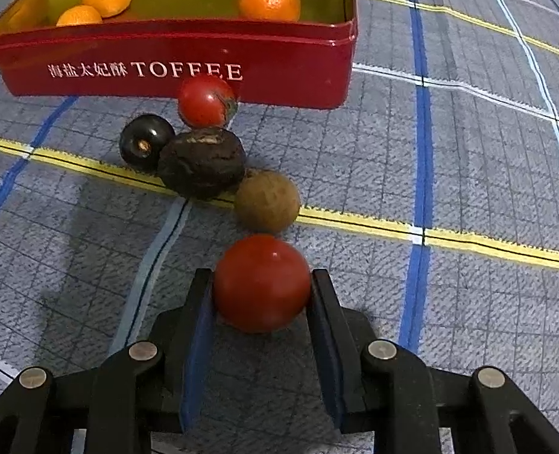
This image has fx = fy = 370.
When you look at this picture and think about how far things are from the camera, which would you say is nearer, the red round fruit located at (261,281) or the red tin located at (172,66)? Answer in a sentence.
Comparing the red round fruit located at (261,281) with the red tin located at (172,66), the nearer to the camera is the red round fruit.

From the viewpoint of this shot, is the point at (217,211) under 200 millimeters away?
yes

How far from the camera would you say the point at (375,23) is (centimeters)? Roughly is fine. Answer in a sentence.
The z-distance from the camera to the point at (375,23) is 24 centimeters.

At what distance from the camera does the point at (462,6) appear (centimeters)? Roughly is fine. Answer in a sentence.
Along the camera's viewing axis, the point at (462,6) is 26 centimeters out.

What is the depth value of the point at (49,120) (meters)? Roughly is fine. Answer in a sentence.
The distance between the lens and the point at (49,120) is 0.19 meters.

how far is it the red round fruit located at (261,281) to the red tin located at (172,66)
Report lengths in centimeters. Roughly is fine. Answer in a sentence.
The red round fruit located at (261,281) and the red tin located at (172,66) are 13 centimeters apart.

